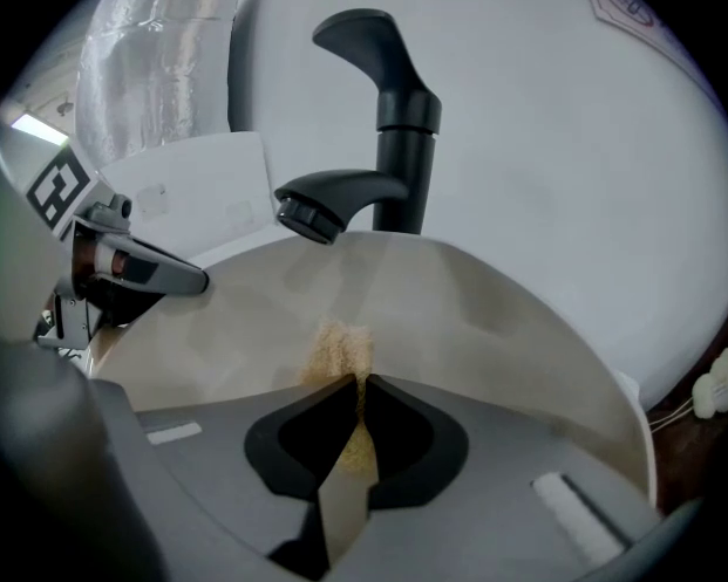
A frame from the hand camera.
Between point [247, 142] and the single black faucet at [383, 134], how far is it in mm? Around 393 mm.
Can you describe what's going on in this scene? A gripper with dark fingertips reaches into a pale, rounded basin, with something tan and bristly at its tips. A black faucet stands behind the basin against a white surface. Another gripper is visible on the left, near a black-and-white square marker and a shiny silver object.
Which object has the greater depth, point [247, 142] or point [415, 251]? Point [247, 142].
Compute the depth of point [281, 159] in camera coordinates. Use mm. Around 300 mm.
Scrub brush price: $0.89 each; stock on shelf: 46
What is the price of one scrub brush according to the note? One scrub brush costs $0.89.
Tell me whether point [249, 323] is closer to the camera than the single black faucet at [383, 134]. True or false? False.
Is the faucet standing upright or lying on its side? Standing upright.
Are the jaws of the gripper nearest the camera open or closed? Nearly closed.
